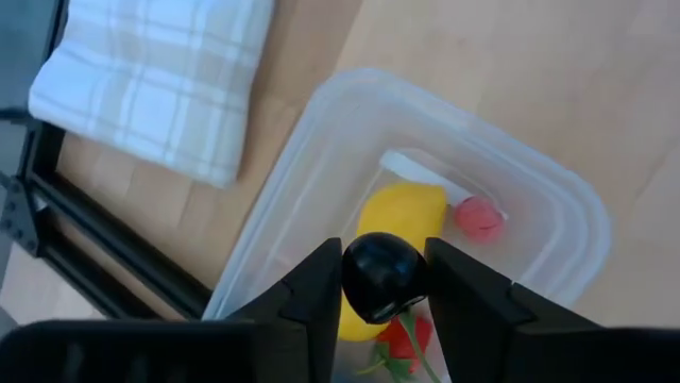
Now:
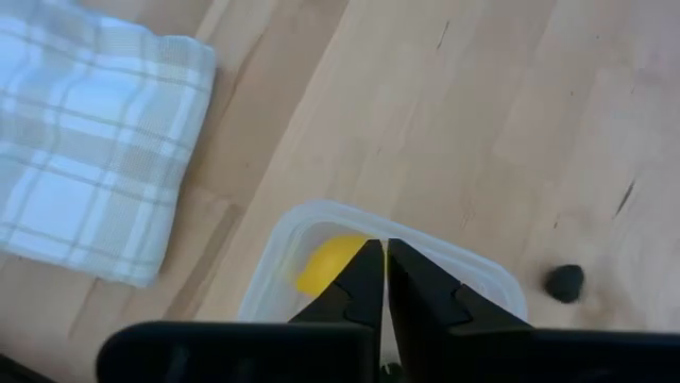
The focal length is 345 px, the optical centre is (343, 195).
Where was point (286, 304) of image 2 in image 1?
[350, 214]
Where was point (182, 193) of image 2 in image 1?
[256, 101]
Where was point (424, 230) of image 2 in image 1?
[511, 138]
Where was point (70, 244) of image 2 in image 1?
[164, 146]
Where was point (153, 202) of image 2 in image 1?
[223, 106]
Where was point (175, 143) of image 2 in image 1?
[240, 46]
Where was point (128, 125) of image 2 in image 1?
[198, 31]
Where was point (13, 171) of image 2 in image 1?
[121, 83]
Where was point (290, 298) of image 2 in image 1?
[355, 207]
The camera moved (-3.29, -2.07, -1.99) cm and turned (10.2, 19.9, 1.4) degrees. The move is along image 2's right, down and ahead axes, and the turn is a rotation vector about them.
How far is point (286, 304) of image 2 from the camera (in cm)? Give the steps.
Match in image 1: (350, 214)
Lens distortion: small
With the camera's turn undone = (350, 214) rotated by (-10.2, -19.9, -1.4) degrees = (225, 282)
Disparity in x = 225 − 286 = -61 px
Pixels from centre = 225 − 343 = -118 px
Depth = (focal length × move right − pixels from centre × move ahead) ÷ disparity = (345 × (-3.29) − (-118) × (-1.99)) ÷ (-61) = (-1135.05 − 234.82) ÷ (-61) = -1369.87 ÷ (-61) = 22.5 cm
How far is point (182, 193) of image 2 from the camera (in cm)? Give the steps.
Match in image 1: (256, 101)
Lens distortion: small
With the camera's turn undone = (256, 101) rotated by (-10.2, -19.9, -1.4) degrees = (114, 159)
Disparity in x = 114 − 182 = -68 px
Pixels from centre = 114 − 343 = -229 px
Depth = (focal length × move right − pixels from centre × move ahead) ÷ disparity = (345 × (-3.29) − (-229) × (-1.99)) ÷ (-68) = (-1135.05 − 455.71) ÷ (-68) = -1590.76 ÷ (-68) = 23.4 cm
